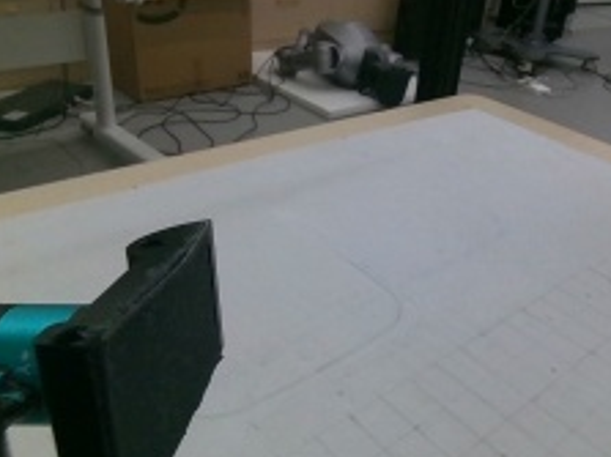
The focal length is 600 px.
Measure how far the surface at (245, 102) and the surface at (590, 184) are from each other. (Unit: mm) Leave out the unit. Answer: 2117
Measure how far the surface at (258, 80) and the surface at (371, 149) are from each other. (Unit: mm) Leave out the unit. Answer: 2240
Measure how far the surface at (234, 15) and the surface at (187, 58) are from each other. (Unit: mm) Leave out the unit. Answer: 267
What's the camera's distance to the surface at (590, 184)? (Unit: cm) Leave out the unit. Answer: 50.5
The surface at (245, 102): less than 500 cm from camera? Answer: Yes
